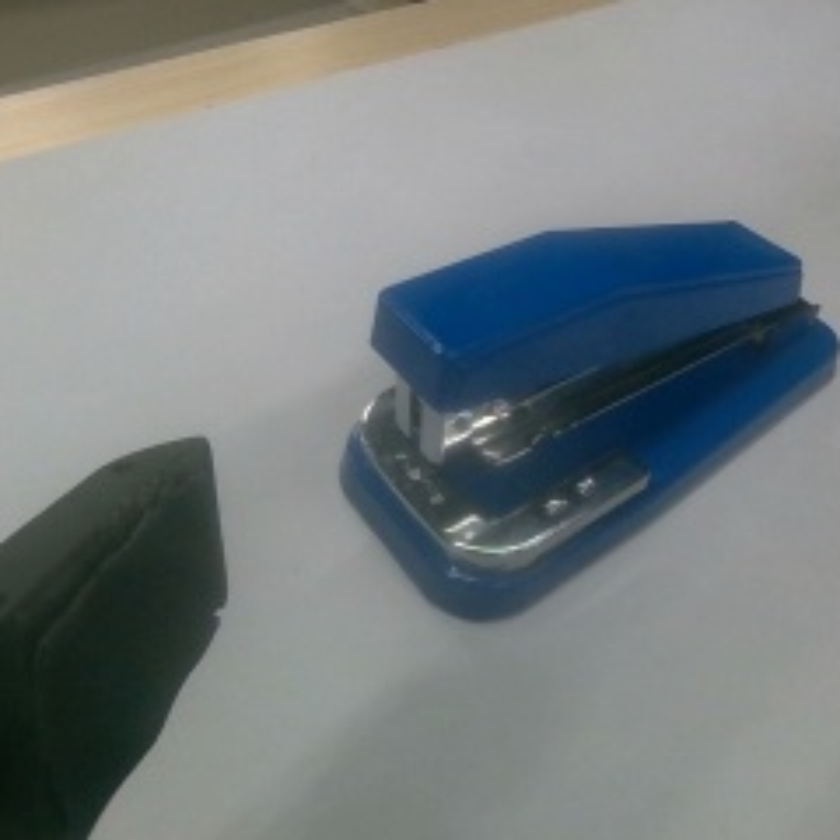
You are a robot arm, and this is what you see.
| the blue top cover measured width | 2.7 cm. |
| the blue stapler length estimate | 11.4 cm. |
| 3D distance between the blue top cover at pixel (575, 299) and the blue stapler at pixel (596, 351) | 1.3 cm. |
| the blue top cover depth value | 13.9 cm. |
